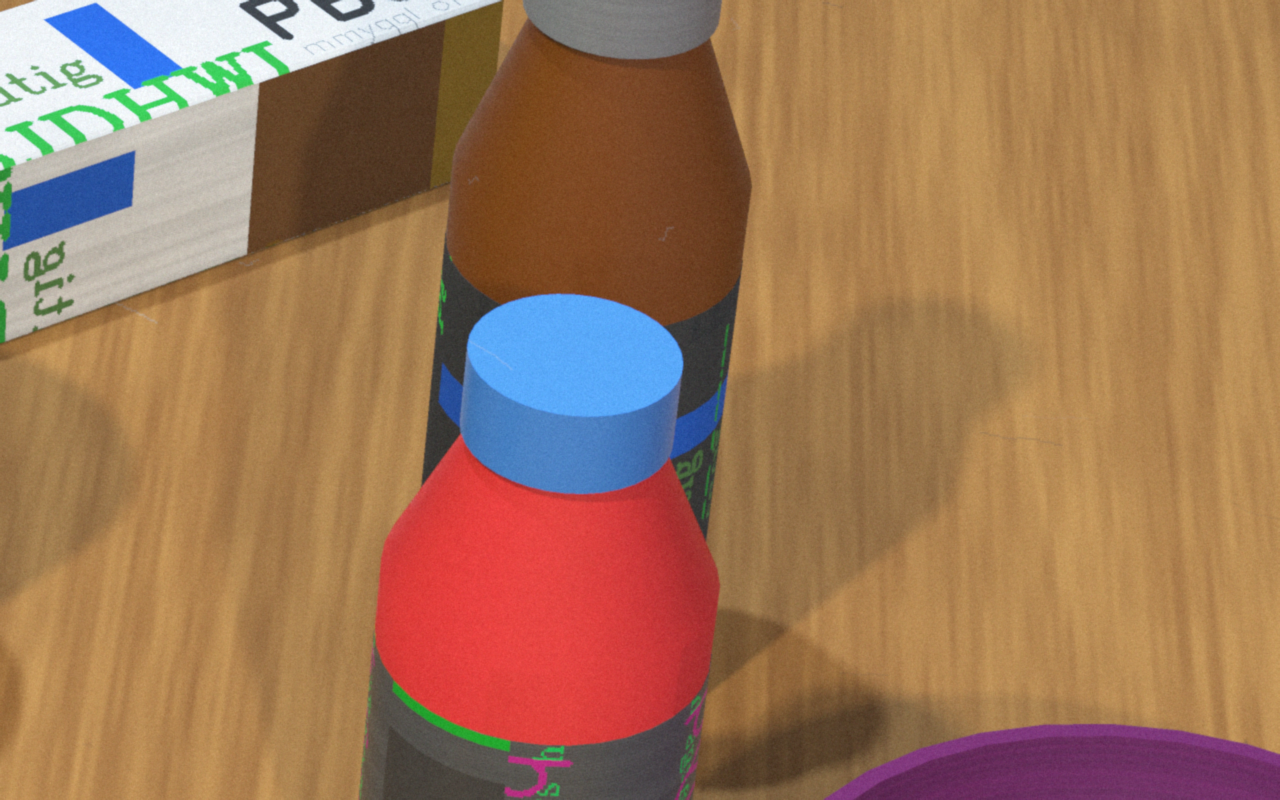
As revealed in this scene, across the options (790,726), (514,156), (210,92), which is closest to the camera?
(514,156)

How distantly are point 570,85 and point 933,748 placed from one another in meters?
0.113

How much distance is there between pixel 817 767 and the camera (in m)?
0.921

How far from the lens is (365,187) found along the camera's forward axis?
103.8 cm

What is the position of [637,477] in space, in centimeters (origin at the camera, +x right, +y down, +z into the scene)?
(0.0, 1.1, 78.9)

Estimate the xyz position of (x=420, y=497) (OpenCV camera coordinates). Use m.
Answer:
(-0.031, 0.014, 0.807)

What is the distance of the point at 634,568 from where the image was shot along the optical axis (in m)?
0.794

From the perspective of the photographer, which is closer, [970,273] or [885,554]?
[885,554]

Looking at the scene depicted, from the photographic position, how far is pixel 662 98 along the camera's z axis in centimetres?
85.7

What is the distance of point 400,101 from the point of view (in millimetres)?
1033

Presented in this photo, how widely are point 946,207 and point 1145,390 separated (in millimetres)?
65

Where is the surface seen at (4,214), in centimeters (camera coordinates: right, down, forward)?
(-10.9, -3.2, 98.0)

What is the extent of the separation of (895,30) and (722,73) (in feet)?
0.133

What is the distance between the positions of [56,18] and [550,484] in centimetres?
25.9

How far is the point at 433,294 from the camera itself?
102.3 cm

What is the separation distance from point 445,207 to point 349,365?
5.6 centimetres

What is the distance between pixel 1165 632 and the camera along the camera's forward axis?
0.960 m

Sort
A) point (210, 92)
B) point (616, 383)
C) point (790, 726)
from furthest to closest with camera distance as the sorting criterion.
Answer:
point (210, 92)
point (790, 726)
point (616, 383)

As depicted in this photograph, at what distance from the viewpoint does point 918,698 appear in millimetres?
938

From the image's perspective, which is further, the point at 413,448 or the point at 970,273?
the point at 970,273

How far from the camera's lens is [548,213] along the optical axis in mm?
861

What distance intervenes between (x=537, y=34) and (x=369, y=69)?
16.6cm
